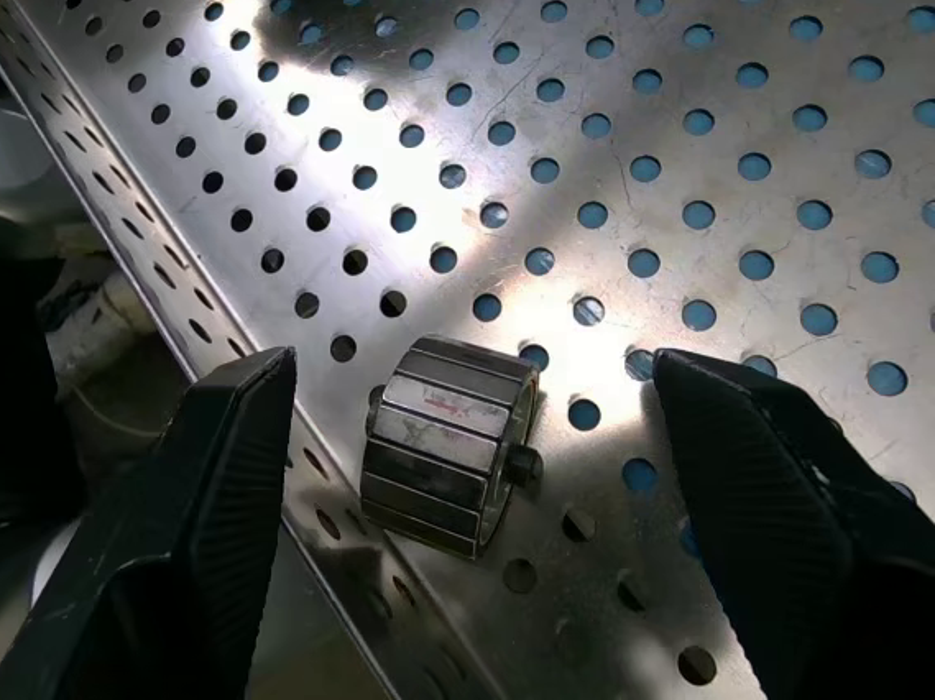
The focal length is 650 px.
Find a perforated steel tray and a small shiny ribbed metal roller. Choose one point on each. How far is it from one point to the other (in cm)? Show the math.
Perforated steel tray: pixel (579, 142), depth ≈ 13.2 cm
Small shiny ribbed metal roller: pixel (447, 424), depth ≈ 10.4 cm
Gap across the image ≈ 6.0 cm
Depth gap = 13.2 − 10.4 = 2.8 cm
Straight-line distance = √(gap across the image² + depth gap²) = √(6.0² + 2.8²) = 6.6 cm
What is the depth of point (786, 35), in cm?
12.5
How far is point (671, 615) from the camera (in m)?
0.10
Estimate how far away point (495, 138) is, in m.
0.14
